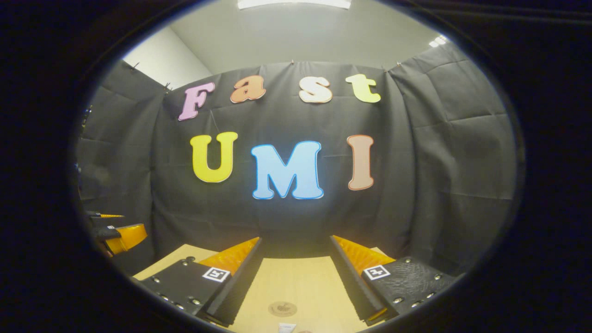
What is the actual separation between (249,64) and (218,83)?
0.498 metres

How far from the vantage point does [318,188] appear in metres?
0.713

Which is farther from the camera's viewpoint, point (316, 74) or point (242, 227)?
point (316, 74)

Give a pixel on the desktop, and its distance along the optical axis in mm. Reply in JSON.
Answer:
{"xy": [300, 282], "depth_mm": 427}

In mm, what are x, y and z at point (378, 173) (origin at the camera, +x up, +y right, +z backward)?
(-22, 444, -729)

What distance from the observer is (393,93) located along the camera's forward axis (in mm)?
722

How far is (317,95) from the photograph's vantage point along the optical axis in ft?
2.545

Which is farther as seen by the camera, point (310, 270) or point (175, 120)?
point (175, 120)

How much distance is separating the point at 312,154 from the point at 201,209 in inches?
28.97

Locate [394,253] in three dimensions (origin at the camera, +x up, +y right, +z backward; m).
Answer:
(-0.614, 0.629, -0.659)

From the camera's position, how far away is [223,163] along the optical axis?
0.747m

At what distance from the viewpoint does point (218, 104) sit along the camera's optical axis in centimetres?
78.8

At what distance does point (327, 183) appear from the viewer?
0.719 metres

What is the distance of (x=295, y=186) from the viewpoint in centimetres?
72.5

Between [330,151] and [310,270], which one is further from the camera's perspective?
[330,151]

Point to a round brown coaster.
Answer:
(282,308)

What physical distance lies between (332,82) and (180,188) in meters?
1.256

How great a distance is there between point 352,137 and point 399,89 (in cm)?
62.2

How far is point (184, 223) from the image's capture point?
718 millimetres

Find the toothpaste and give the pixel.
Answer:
(287, 327)
